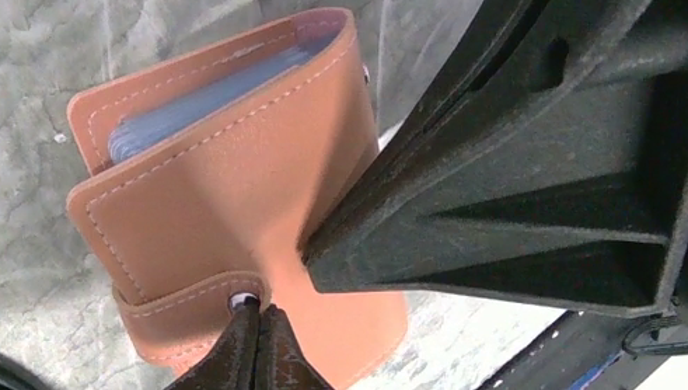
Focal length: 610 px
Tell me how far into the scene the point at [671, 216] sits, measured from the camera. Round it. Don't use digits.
twelve centimetres
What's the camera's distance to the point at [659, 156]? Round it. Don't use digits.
twelve centimetres
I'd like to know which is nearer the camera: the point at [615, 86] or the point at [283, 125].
the point at [615, 86]
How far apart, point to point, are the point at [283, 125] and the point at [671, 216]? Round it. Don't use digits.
eight centimetres
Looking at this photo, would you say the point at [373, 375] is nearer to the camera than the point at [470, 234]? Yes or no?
no
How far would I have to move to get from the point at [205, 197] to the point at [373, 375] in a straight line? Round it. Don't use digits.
thirteen centimetres
